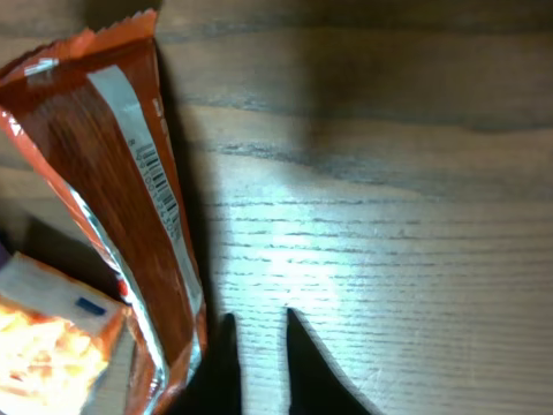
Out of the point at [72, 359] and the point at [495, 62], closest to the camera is the point at [495, 62].
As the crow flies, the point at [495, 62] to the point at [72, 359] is 17.1 centimetres.
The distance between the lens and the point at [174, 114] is 11.9 centimetres.
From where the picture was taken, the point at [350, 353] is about 15.2 centimetres away.
